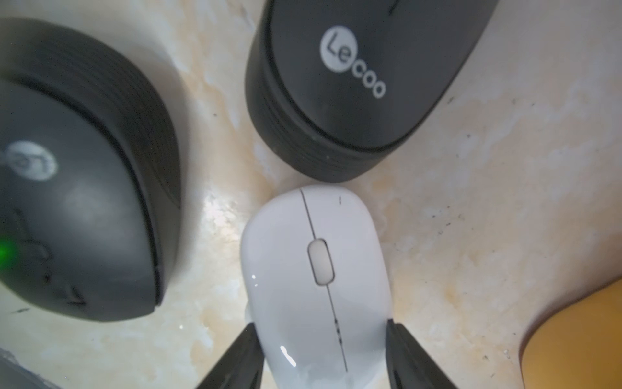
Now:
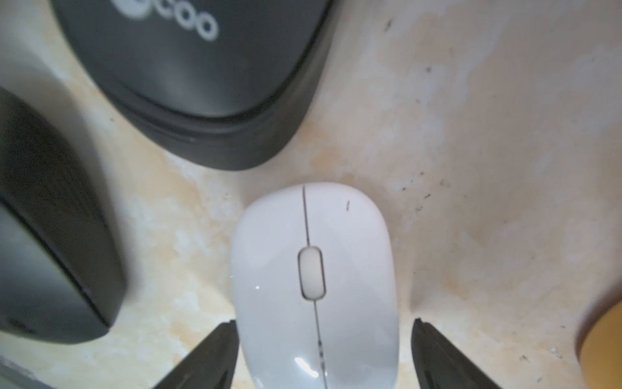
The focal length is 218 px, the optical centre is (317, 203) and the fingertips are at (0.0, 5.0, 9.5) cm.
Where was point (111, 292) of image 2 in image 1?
[165, 272]
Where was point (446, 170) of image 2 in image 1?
[464, 207]
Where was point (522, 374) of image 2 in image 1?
[482, 371]
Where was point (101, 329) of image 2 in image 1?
[148, 308]
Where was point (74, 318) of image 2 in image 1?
[134, 293]
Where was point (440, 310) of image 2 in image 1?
[437, 314]
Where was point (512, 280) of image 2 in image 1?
[489, 295]
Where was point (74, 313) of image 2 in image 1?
[140, 288]
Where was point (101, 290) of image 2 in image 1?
[165, 269]
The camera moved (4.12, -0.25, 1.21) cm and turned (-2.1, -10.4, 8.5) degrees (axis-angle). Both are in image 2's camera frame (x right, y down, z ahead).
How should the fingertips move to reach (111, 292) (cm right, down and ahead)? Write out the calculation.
Match in image 1: (165, 272)
Lens distortion: small
Without the rotation = (165, 272) rotated by (2.1, 10.4, -8.5) degrees = (229, 274)
Parallax in x = 229 − 111 = 118 px
Pixels from centre = 229 − 317 = -88 px
Depth = (focal length × move right − pixels from centre × move ahead) / parallax = (218 × 4.12 − (-88) × 1.21) / 118 = (898.16 − (-106.48)) / 118 = 1004.64 / 118 = 8.5 cm
Right of the camera ≈ -8.1 cm
Down from the camera ≈ 3.2 cm
From the fingertips = (right, down, depth) − fingertips = (-8.1, 3.2, 8.5) − (0.0, 5.0, 9.5) = (-8.1, -1.8, -1.0) cm
If I closed now, would that point be between the fingertips? no
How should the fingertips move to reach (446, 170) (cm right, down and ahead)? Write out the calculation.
Match in image 1: (464, 207)
Lens distortion: small
Without the rotation = (464, 207) rotated by (2.1, 10.4, -8.5) degrees = (529, 170)
Parallax in x = 529 − 446 = 83 px
Pixels from centre = 529 − 317 = 212 px
Depth = (focal length × move right − pixels from centre × move ahead) / parallax = (218 × 4.12 − 212 × 1.21) / 83 = (898.16 − 256.52) / 83 = 641.64 / 83 = 7.7 cm
Right of the camera = (x − centre x) × depth / focal length = (446 − 317) × 7.7 / 218 = 4.6 cm
Down from the camera = (y − centre y) × depth / focal length = (170 − 203) × 7.7 / 218 = -1.2 cm
From the fingertips = (right, down, depth) − fingertips = (4.6, -1.2, 7.7) − (0.0, 5.0, 9.5) = (4.6, -6.2, -1.8) cm
If I closed now, would that point be between the fingertips? no
